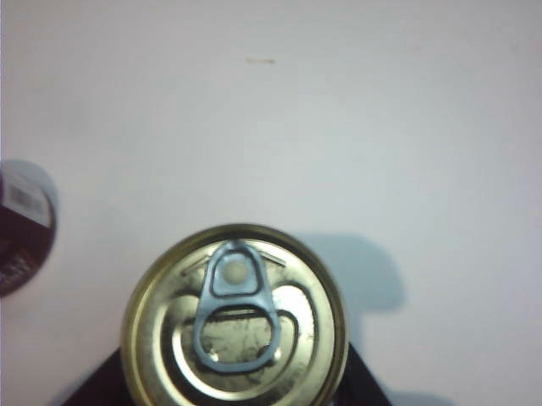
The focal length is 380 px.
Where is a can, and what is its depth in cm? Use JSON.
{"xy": [234, 317], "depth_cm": 9.7}
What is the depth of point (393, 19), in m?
0.180
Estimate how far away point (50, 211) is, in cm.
15.9
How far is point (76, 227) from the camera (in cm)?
15.9
